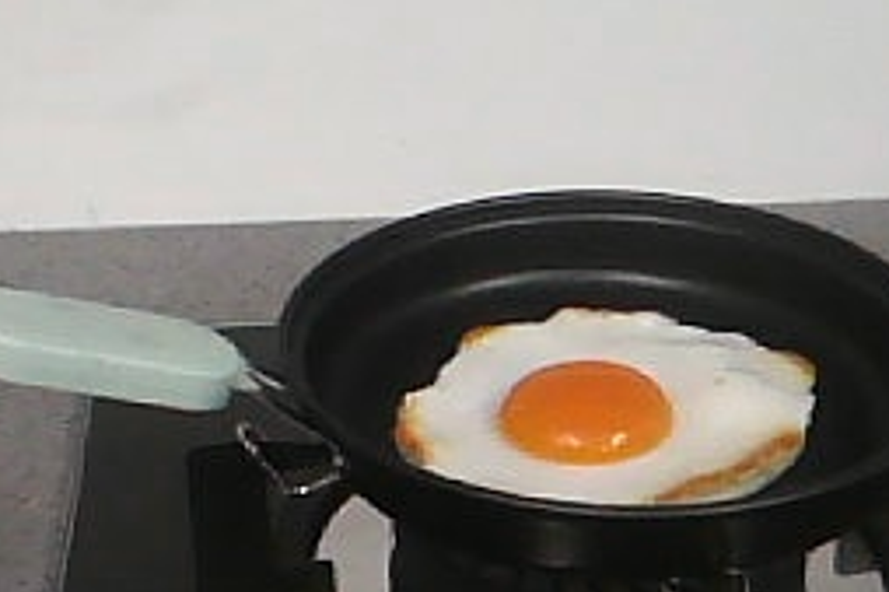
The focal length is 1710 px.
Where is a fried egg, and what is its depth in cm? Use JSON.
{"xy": [607, 411], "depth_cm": 41.5}
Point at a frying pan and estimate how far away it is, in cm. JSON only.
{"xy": [376, 359], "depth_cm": 46.7}
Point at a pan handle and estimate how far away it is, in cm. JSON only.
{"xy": [96, 345], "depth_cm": 37.8}
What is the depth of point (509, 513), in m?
0.366
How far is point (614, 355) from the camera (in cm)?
44.3
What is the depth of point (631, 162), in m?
0.712
